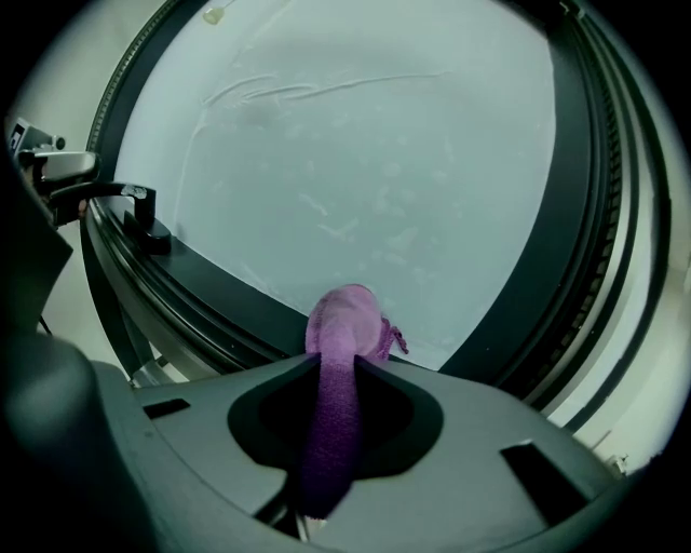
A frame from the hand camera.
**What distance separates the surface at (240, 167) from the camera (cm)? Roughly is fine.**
12 cm

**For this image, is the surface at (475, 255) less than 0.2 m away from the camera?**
yes

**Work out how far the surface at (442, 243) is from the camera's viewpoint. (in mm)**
125 mm

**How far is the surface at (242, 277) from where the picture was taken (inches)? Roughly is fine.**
6 in

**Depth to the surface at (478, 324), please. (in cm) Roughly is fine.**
14 cm

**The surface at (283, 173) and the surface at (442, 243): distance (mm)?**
149 mm

